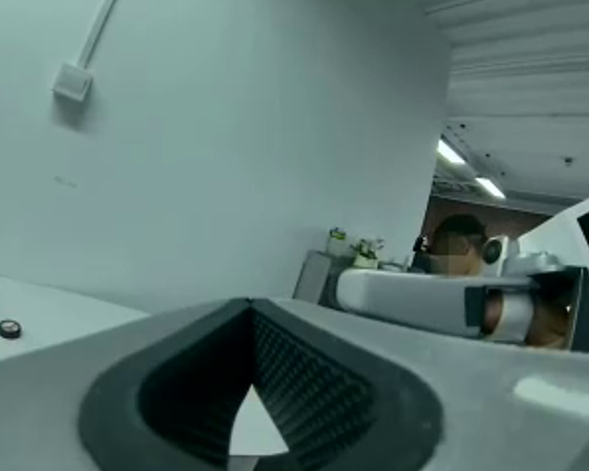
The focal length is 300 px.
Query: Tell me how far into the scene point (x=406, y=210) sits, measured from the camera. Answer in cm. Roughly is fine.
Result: Point (x=406, y=210) sits about 171 cm away.
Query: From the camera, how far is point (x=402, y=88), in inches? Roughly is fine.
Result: The depth is 56 in.
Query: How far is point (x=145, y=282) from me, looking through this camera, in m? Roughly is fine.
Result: The depth is 0.89 m.
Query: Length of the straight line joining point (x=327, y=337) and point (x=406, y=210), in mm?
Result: My estimate is 1732 mm.
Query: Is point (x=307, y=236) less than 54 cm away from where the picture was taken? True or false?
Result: False
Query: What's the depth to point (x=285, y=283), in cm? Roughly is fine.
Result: Depth: 126 cm.
